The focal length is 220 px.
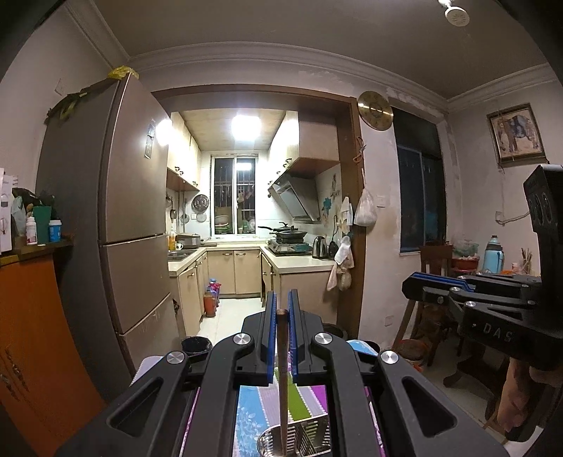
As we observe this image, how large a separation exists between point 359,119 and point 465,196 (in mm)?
1463

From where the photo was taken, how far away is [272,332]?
0.087 metres

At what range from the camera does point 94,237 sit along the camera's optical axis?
22.30 inches

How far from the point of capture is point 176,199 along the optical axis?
302.3cm

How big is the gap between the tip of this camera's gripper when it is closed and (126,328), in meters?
0.839

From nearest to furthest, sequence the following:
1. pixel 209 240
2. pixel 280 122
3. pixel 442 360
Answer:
1. pixel 442 360
2. pixel 280 122
3. pixel 209 240

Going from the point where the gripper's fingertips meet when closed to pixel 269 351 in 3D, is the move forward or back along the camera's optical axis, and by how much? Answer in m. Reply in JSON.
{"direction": "back", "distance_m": 0.055}

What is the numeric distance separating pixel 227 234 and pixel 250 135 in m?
1.645

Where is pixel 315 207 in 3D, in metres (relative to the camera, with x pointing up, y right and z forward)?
(0.342, 0.378, 2.307)

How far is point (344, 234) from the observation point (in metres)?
1.602

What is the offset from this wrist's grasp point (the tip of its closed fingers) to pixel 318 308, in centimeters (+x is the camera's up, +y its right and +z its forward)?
(-55.7, 32.5, 163.1)

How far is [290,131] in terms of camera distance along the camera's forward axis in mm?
1836

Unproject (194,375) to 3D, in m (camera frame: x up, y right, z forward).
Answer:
(-0.051, -0.032, 0.065)

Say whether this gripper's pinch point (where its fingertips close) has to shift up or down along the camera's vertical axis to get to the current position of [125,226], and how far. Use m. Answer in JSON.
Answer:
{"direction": "up", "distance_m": 0.086}

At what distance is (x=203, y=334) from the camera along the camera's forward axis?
6.591 ft

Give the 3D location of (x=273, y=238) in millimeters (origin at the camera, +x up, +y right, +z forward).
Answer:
(10, -87, 2776)

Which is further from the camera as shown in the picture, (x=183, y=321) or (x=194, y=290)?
(x=194, y=290)

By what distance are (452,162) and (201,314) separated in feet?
10.728

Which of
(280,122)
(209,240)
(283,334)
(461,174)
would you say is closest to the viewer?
(283,334)

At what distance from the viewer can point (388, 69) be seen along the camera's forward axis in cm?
132.0

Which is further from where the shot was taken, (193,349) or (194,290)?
(194,290)

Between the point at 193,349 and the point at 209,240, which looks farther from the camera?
the point at 209,240

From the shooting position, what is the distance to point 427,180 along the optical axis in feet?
5.593

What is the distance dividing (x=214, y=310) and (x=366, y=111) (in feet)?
8.684

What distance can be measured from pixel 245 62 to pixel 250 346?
5.907 ft

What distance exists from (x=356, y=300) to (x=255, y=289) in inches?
74.35

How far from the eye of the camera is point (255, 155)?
3461mm
